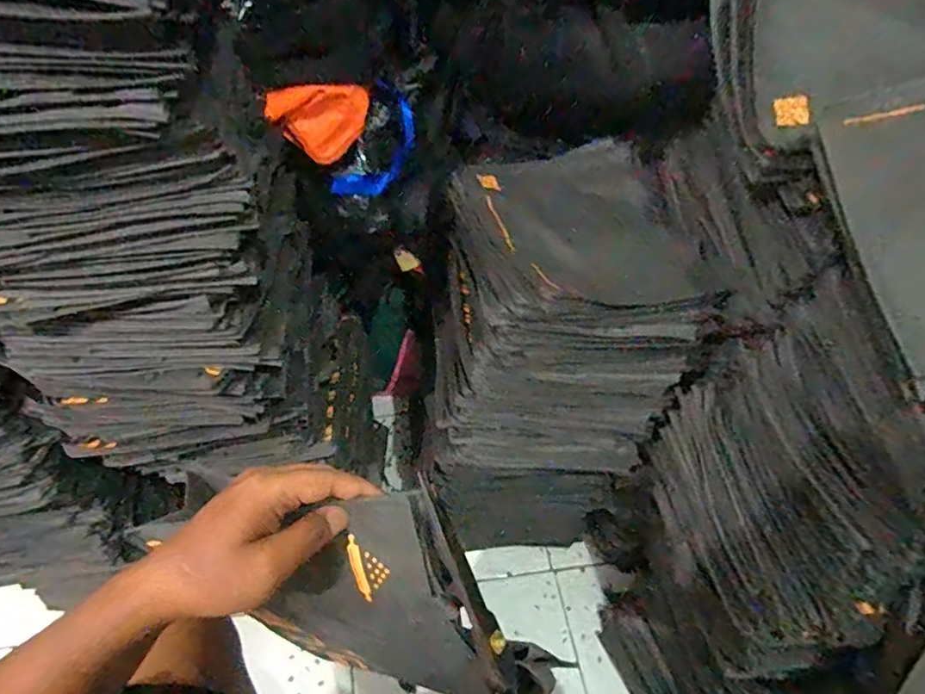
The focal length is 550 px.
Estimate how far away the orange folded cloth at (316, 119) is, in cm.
75.6
